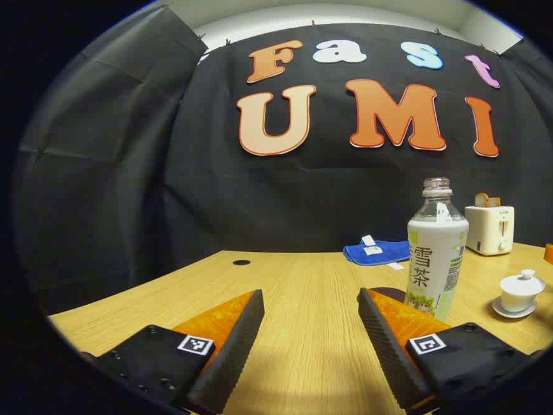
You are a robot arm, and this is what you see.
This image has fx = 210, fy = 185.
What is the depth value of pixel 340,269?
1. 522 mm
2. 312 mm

1

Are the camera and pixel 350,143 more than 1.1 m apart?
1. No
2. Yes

1

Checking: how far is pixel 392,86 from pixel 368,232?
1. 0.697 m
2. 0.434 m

1

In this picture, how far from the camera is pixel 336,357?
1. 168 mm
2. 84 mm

1

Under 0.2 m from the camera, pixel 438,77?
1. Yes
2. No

2

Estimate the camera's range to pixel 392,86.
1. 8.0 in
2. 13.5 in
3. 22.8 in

3

